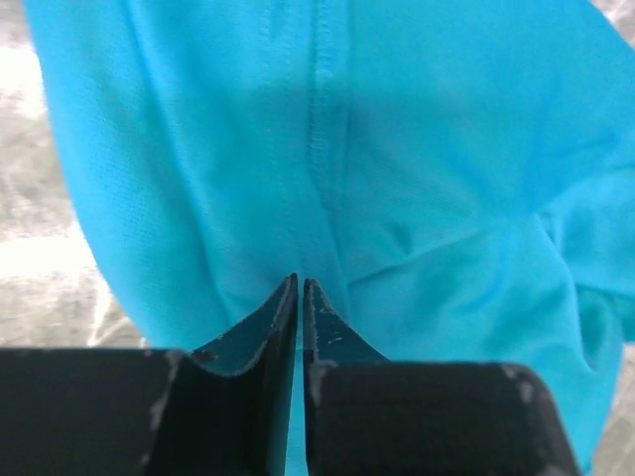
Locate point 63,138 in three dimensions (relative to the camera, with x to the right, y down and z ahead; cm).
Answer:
(-8.8, -3.6, 13.4)

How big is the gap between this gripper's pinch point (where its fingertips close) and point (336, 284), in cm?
3.2

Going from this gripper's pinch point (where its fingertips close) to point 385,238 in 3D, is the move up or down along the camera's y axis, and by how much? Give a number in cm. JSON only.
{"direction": "up", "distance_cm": 1.9}

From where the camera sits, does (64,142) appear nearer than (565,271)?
Yes

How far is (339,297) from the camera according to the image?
0.584 ft

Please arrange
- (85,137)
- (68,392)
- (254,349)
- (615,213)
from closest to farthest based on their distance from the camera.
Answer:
(68,392)
(254,349)
(85,137)
(615,213)

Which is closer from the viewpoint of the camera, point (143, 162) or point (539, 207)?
point (143, 162)

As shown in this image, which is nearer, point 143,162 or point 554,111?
point 143,162

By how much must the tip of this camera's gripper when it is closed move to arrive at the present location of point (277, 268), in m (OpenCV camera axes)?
(-0.011, -0.006, 0.019)

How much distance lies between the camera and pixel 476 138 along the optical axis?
17.8 centimetres

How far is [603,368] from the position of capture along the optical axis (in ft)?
0.677

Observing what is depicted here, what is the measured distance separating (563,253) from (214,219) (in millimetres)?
179

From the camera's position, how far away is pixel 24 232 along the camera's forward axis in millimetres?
149

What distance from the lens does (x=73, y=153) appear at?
0.135 m

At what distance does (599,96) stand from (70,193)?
0.790 ft

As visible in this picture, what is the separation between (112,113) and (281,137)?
2.42 inches

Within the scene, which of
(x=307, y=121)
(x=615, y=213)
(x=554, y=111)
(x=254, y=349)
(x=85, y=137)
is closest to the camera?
(x=254, y=349)

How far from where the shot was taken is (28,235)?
0.150 meters

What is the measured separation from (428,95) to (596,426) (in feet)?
0.711

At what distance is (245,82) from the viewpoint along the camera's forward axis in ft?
0.485

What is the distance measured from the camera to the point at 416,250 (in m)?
0.184

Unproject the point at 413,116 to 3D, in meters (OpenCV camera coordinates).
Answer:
(0.043, -0.055, 0.171)

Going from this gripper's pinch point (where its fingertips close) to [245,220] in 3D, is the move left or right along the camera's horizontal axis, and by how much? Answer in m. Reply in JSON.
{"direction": "left", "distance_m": 0.023}

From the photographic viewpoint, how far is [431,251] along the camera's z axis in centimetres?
18.8

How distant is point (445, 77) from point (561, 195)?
90mm

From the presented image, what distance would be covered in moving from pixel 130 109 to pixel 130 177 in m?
0.024

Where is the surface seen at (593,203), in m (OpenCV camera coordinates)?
(0.154, -0.020, 0.213)
